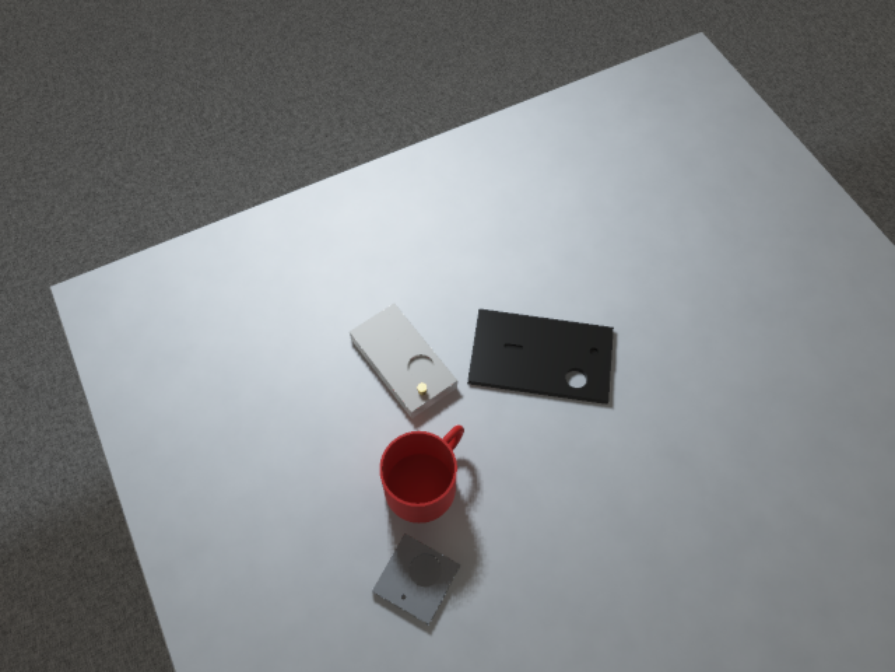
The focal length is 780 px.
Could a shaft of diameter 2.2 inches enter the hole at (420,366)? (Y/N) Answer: N
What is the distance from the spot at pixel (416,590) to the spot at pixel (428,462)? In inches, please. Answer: ~6.1 inches
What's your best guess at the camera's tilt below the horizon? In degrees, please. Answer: ~64°
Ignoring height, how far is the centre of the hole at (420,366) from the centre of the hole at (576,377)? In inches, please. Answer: ~8.1 inches
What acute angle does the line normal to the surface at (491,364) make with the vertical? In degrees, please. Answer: ~0°
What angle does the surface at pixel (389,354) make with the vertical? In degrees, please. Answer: ~90°
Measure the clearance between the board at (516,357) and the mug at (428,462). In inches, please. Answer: ~3.2 inches
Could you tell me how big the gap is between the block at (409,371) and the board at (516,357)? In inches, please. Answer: ~0.6 inches
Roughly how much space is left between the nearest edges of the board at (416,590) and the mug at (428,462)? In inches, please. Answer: ~0.7 inches
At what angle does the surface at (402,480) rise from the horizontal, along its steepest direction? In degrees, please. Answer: ~0°
